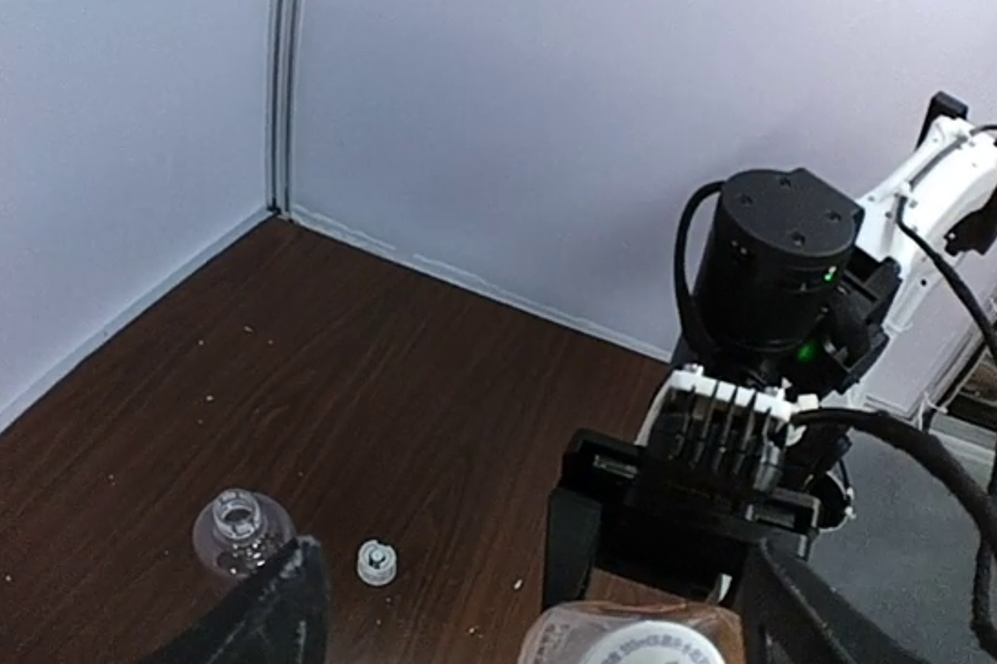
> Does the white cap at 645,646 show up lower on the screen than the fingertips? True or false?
true
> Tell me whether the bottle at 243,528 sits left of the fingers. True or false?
true
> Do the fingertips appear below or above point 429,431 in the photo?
below
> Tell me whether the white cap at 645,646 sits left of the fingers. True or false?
false
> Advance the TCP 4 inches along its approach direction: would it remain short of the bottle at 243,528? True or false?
true
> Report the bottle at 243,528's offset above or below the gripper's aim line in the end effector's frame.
down by 7.2 inches
